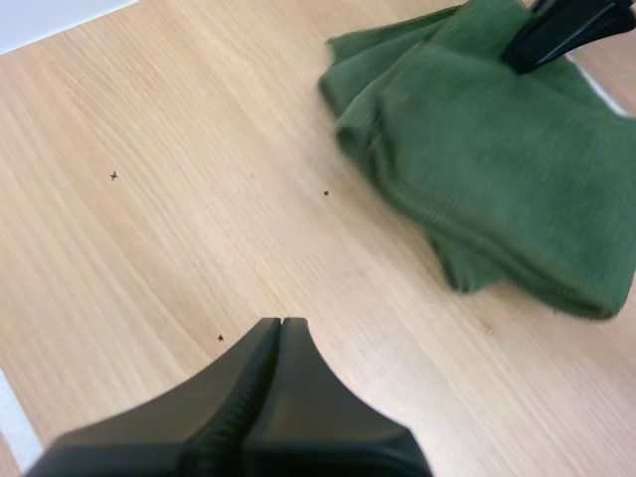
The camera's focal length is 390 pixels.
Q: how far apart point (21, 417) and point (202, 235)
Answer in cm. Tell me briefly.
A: Measured in 3D, the distance from point (21, 417) to point (202, 235) is 12.9 centimeters.
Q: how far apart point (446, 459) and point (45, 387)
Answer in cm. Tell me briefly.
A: Measured in 3D, the distance from point (446, 459) to point (45, 387) is 22.0 centimeters.
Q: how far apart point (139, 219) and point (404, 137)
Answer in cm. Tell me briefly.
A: Measured in 3D, the distance from point (139, 219) to point (404, 137) is 17.1 centimeters.
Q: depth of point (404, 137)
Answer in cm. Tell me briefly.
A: The camera is separated from point (404, 137) by 24.2 centimeters.
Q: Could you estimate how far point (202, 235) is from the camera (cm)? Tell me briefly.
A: The estimated depth of point (202, 235) from the camera is 23.4 centimeters.
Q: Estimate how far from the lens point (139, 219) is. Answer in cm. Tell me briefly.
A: Measured from the camera, point (139, 219) is 23.2 centimeters away.
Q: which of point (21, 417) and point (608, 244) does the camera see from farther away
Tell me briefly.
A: Of point (21, 417) and point (608, 244), the camera is farther from point (608, 244).
